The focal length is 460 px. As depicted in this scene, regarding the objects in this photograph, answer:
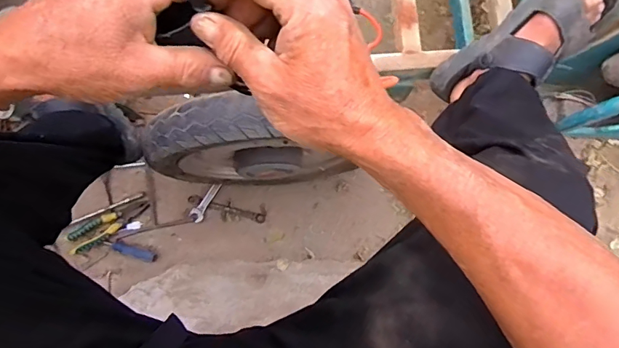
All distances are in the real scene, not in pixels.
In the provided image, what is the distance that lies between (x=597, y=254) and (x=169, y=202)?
93.0 centimetres

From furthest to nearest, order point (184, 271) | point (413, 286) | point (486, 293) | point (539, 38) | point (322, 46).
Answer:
point (184, 271) → point (539, 38) → point (413, 286) → point (486, 293) → point (322, 46)

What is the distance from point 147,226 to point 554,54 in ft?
2.845

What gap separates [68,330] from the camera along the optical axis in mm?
403

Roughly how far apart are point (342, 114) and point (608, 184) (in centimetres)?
101.2

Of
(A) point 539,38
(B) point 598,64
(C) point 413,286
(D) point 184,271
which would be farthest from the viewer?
(D) point 184,271

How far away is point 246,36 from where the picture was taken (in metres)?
0.263

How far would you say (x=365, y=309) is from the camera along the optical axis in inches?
16.10

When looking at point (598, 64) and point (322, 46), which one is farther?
point (598, 64)

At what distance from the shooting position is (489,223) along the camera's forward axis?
25.5cm

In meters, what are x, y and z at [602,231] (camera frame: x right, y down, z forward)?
(0.645, 0.127, 1.000)

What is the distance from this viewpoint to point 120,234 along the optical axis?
1.032m

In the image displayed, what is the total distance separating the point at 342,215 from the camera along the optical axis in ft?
3.364

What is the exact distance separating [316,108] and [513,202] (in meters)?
0.123

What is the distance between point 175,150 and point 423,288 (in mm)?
461

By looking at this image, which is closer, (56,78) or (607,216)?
(56,78)

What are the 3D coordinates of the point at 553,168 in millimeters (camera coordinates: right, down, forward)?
(173, -4, 323)

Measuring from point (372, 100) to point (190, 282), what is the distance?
83.2 centimetres

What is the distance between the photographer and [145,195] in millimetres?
1046

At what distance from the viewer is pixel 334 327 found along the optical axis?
17.89 inches

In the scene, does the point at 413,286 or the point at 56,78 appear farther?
the point at 413,286

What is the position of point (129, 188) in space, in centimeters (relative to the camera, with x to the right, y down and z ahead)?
(-41.1, 3.3, 105.1)

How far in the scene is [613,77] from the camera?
2.259 ft
